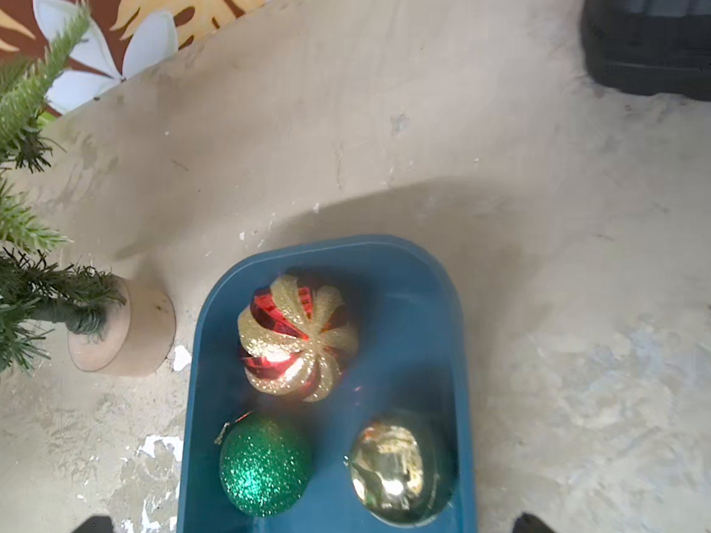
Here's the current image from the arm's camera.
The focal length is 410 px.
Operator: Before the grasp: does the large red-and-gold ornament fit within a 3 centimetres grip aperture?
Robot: No
